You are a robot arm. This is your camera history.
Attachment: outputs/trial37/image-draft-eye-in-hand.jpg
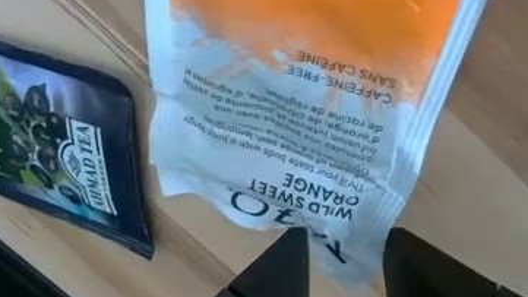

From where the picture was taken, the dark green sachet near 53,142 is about 14.4 cm away.
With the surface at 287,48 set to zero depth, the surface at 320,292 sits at 4.1 cm.
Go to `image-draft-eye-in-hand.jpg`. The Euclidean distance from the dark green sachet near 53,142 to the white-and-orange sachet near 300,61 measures 8.3 cm.
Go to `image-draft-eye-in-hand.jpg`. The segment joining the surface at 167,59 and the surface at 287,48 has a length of 3.1 cm.
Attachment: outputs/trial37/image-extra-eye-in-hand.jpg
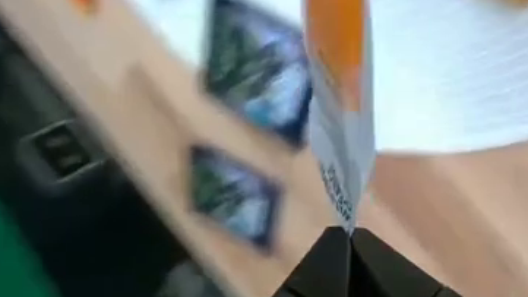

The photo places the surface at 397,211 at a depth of 25.0 cm.
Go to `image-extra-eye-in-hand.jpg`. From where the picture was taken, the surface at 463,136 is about 20.8 cm away.
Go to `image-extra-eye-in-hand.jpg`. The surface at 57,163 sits 38.7 cm from the camera.
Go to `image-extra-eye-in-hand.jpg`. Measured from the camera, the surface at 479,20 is 18.4 cm away.
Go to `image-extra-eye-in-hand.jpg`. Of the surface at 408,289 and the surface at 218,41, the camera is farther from the surface at 218,41.
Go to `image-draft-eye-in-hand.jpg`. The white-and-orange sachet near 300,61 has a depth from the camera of 9.8 cm.
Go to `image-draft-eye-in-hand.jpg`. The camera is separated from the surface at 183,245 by 15.7 cm.
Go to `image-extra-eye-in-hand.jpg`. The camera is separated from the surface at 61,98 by 41.6 cm.
